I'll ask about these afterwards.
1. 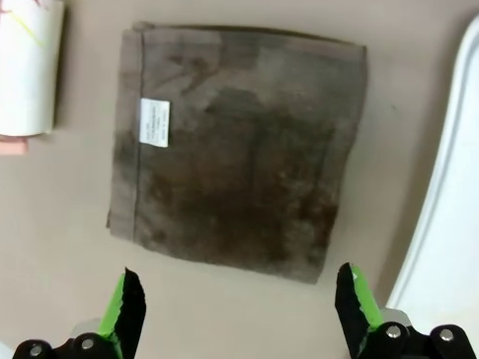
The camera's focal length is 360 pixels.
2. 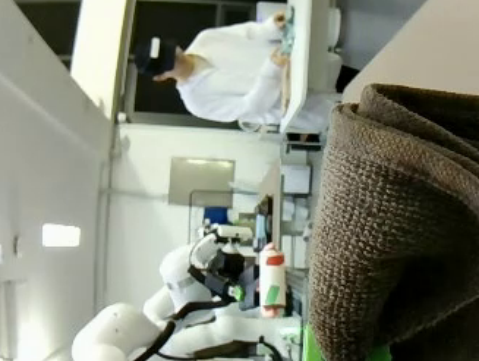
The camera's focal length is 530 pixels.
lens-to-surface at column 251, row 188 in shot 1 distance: 0.24m
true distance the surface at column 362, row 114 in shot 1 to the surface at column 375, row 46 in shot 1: 0.04m
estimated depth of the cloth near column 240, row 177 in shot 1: 0.24m
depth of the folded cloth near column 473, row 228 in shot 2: 0.10m
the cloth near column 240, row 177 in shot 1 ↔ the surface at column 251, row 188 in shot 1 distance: 0.01m
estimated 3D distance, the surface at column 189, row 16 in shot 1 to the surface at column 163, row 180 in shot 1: 0.12m
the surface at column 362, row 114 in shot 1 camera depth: 0.22m
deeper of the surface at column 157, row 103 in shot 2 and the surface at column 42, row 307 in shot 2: the surface at column 157, row 103 in shot 2
